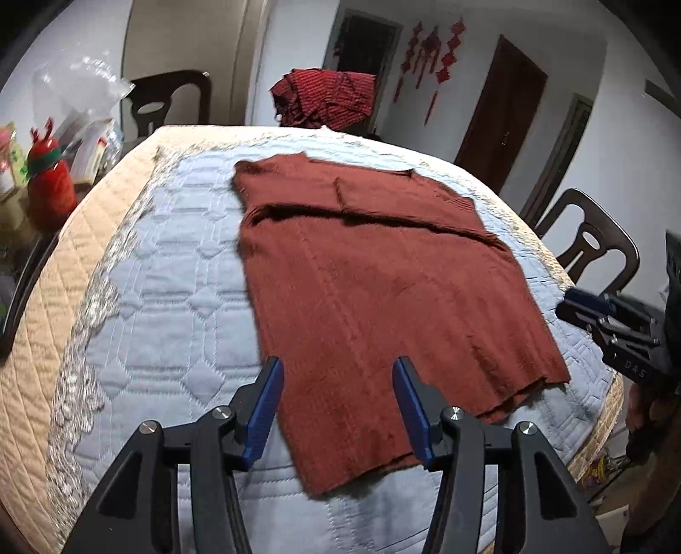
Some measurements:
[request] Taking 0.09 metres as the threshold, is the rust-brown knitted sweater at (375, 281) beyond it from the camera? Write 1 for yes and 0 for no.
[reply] 1
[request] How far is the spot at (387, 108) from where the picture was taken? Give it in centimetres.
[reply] approx. 276.8 centimetres
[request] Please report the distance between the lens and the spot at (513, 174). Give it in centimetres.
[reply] approx. 225.5 centimetres
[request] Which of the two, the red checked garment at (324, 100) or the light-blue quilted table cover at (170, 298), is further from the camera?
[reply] the red checked garment
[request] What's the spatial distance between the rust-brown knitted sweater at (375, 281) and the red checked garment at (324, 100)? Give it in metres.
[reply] approx. 1.097 metres
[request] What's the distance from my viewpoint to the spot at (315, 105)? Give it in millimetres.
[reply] approx. 920 millimetres
